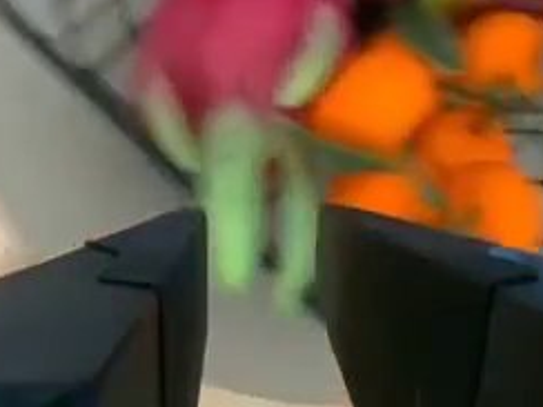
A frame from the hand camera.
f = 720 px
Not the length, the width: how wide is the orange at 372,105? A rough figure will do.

~31 mm

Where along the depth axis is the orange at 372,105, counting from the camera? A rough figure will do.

~234 mm

